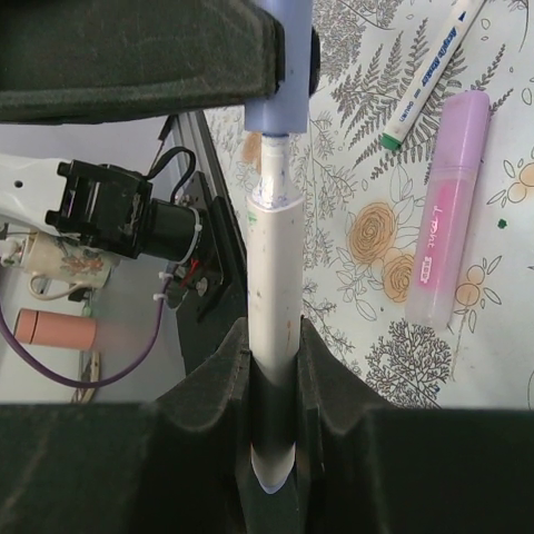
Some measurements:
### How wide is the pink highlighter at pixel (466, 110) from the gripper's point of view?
2.1 cm

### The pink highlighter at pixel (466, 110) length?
11.6 cm

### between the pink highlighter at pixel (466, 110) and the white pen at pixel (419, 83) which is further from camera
The white pen

